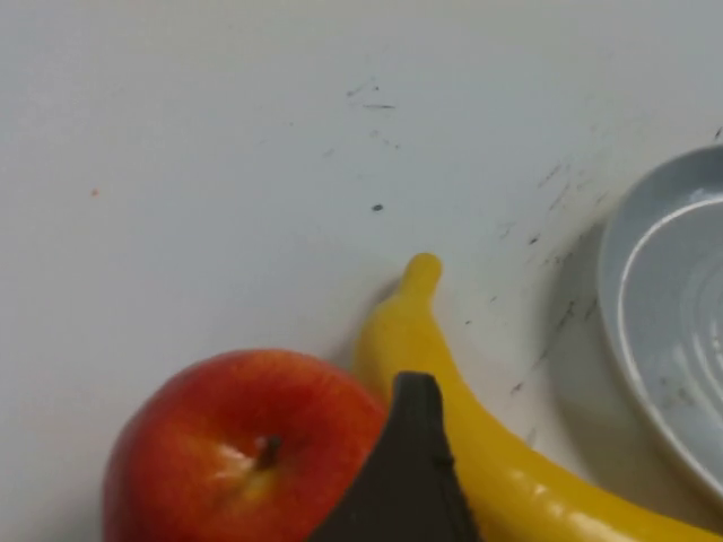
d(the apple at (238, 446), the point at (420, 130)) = 192 mm
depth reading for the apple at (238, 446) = 154 mm
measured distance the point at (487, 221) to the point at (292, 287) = 85 mm
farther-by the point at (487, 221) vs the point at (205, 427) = 124 mm
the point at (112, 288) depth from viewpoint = 258 mm
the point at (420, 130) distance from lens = 306 mm
